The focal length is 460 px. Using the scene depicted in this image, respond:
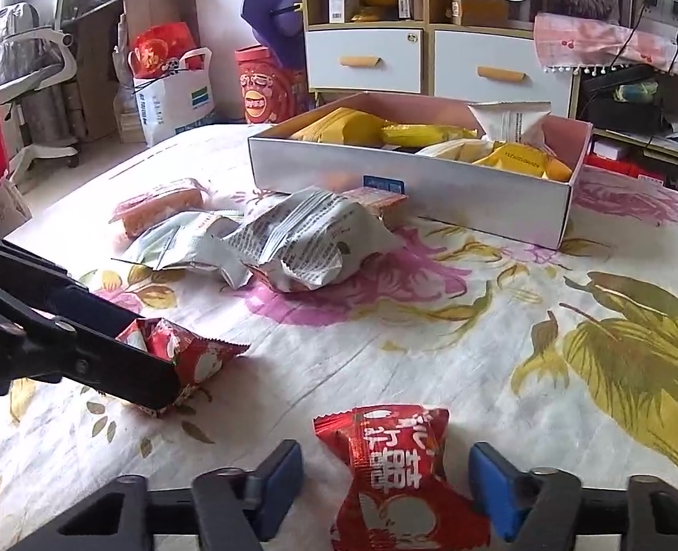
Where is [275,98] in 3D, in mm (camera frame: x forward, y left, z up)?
(1510, 228, 618)

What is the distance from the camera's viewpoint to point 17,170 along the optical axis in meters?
1.773

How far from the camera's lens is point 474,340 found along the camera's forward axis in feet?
0.688

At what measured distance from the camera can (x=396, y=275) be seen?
0.848ft

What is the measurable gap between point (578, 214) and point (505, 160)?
82 millimetres

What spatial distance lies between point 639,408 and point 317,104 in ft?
4.757

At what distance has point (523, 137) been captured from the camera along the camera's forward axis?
37.6cm

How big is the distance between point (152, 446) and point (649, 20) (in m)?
1.438

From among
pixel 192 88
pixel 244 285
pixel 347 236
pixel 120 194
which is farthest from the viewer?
pixel 192 88

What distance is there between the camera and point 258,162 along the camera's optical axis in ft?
1.221

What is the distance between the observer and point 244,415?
0.183 metres

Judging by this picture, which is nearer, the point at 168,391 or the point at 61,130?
the point at 168,391

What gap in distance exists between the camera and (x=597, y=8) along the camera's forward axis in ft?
3.270

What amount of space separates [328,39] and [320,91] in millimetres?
170

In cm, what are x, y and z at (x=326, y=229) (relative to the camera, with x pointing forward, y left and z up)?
(22.8, 0.6, 2.3)

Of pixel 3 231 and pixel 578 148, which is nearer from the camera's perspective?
pixel 578 148

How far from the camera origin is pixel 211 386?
199 millimetres

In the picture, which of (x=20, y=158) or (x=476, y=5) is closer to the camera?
(x=476, y=5)

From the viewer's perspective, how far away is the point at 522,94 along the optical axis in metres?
1.035

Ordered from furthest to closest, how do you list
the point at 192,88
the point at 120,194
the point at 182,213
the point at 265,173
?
the point at 192,88 > the point at 120,194 > the point at 265,173 > the point at 182,213

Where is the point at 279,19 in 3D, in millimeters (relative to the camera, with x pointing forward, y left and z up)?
(1317, 208, 831)

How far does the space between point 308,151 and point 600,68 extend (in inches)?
36.65

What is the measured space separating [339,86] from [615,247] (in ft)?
3.832
